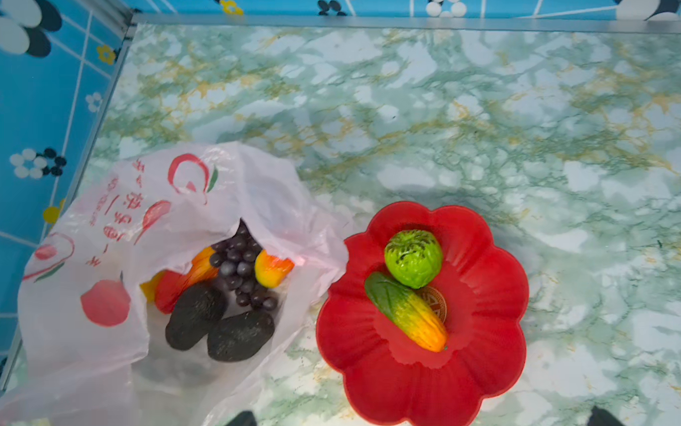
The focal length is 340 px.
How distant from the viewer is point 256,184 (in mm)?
344

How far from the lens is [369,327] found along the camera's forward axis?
431 millimetres

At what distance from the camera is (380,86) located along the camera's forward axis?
540 millimetres

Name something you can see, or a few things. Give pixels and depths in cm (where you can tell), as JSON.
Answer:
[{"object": "red-yellow mango", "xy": [273, 266]}, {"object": "half-hidden red fruit", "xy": [169, 291], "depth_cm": 51.7}]

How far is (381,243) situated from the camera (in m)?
0.435

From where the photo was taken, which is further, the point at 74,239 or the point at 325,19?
the point at 325,19

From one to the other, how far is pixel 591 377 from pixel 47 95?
0.945 meters

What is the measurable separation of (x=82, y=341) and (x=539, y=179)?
21.27 inches

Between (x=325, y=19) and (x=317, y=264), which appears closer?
(x=317, y=264)

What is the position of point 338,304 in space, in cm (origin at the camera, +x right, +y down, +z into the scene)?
(0.2, 10.9, 42.5)

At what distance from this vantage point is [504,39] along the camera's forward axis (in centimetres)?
48.9

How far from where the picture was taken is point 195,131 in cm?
63.6

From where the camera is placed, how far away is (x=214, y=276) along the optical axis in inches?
20.35

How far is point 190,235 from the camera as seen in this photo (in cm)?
44.4

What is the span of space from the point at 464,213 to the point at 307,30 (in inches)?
16.68

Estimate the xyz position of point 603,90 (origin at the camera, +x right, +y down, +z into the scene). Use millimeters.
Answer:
(371, -165, 412)

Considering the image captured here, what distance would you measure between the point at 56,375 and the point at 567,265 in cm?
54.1
